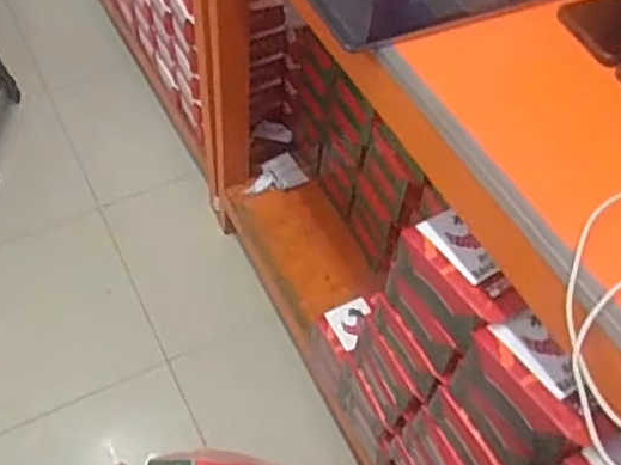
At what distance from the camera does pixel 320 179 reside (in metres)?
1.313

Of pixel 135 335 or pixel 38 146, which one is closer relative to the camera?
pixel 135 335

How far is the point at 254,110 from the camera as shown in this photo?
1392 mm

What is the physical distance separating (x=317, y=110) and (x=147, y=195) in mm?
463

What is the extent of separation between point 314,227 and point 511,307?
0.684 meters

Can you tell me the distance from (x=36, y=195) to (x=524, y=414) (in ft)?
3.915

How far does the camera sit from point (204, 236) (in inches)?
55.74

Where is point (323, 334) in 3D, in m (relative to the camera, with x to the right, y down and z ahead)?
(0.017, 0.150, 1.005)

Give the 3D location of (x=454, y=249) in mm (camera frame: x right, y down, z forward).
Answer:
(129, 15, 628)

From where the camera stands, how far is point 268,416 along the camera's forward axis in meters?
1.200

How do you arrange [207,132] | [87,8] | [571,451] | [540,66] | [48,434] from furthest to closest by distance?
[87,8], [207,132], [48,434], [540,66], [571,451]

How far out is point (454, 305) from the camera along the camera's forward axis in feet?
2.031

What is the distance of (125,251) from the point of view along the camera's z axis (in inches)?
54.50

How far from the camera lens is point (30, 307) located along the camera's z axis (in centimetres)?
131.5

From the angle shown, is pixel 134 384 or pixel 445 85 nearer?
pixel 445 85

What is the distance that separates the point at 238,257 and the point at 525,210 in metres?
0.941

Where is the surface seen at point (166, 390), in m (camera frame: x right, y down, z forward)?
(-0.262, 0.286, 1.212)

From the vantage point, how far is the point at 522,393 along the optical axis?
1.836 ft

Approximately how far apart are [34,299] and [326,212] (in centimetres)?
61.2

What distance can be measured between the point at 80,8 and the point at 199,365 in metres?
1.301

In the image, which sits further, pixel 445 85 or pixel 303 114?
pixel 303 114

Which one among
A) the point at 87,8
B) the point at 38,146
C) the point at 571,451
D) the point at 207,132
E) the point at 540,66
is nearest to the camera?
the point at 571,451

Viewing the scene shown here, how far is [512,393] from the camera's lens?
56.9 cm
